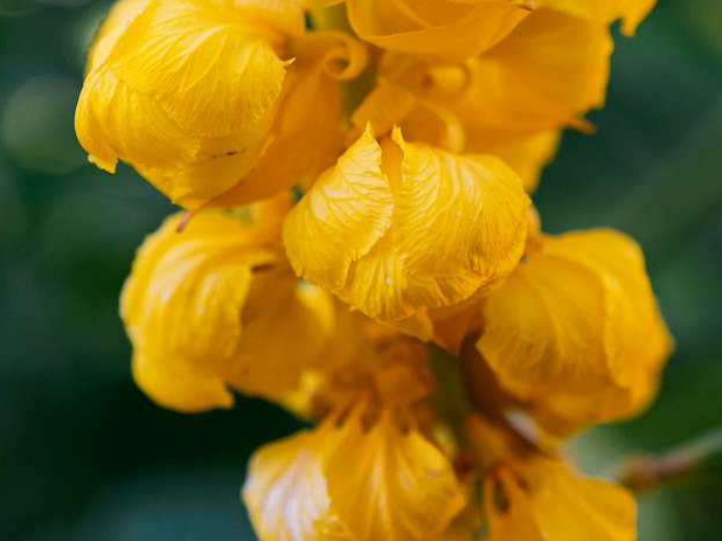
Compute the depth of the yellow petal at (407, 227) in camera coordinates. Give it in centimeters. 20.4 cm
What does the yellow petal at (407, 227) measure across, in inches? 0.9 in
